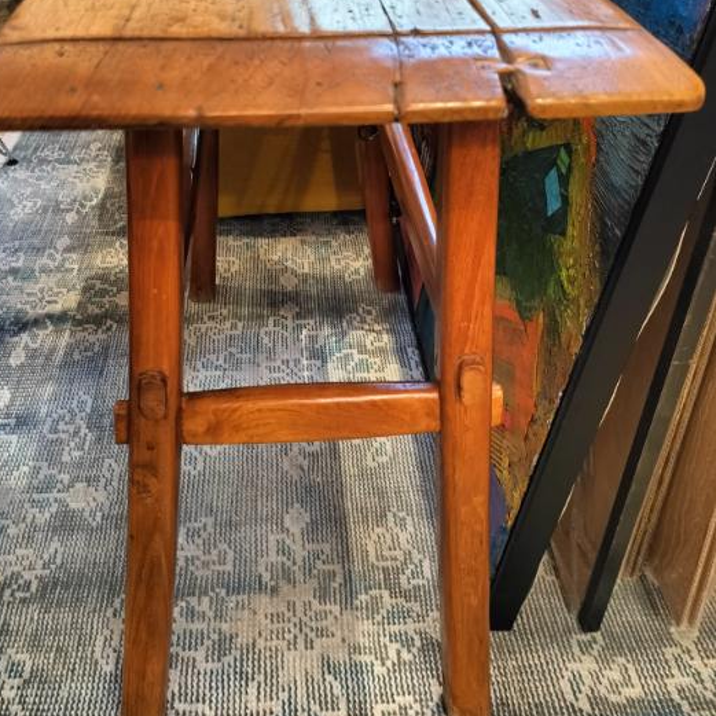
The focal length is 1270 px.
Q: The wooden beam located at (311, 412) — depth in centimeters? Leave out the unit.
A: 136
